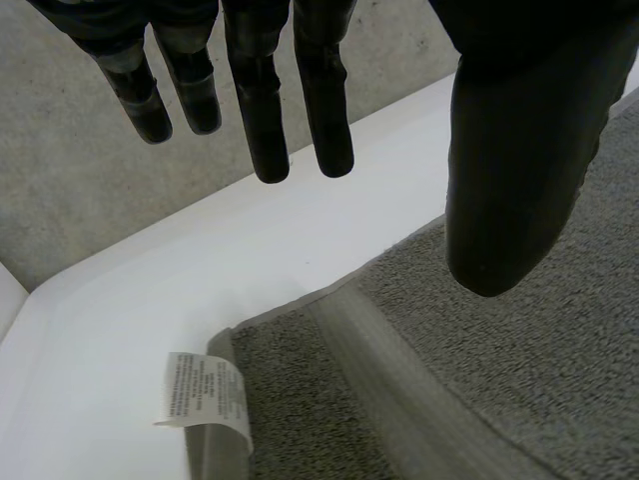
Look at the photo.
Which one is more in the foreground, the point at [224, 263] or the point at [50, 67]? The point at [224, 263]
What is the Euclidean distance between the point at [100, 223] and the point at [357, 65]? Around 505mm
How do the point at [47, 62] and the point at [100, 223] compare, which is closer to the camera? The point at [47, 62]
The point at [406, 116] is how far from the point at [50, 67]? Around 514mm
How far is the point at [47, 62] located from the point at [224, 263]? Around 390mm
